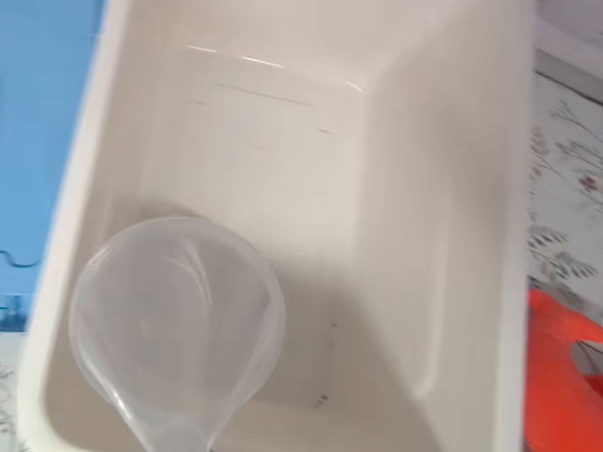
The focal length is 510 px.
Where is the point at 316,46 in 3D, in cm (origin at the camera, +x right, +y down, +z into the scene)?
(0.9, -14.3, 43.5)

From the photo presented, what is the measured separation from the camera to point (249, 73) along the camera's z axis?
446 mm

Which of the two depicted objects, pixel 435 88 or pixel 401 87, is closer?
pixel 435 88

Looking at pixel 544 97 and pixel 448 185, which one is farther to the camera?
pixel 544 97

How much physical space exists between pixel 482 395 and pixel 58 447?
0.208 metres

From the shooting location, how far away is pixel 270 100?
17.64 inches

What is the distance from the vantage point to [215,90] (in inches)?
17.11

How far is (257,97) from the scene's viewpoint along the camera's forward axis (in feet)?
1.460

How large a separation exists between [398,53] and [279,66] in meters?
0.099

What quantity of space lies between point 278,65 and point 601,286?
0.334 m

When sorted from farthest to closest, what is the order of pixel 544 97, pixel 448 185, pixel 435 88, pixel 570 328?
pixel 544 97
pixel 570 328
pixel 435 88
pixel 448 185

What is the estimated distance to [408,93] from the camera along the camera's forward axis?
41.6 centimetres

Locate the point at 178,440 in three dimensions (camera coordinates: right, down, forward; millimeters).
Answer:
(-24, 38, 95)

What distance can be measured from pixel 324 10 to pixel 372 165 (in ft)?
0.419

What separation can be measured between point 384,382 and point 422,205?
0.115 m

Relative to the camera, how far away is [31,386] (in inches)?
8.27

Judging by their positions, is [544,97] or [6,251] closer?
[6,251]

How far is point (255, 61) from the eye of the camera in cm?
44.9

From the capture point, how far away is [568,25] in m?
0.544

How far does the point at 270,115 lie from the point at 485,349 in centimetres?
24.6

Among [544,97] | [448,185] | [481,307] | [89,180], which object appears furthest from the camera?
[544,97]

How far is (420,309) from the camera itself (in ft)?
1.135

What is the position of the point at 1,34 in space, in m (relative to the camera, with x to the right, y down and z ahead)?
(-0.257, -0.156, 0.384)
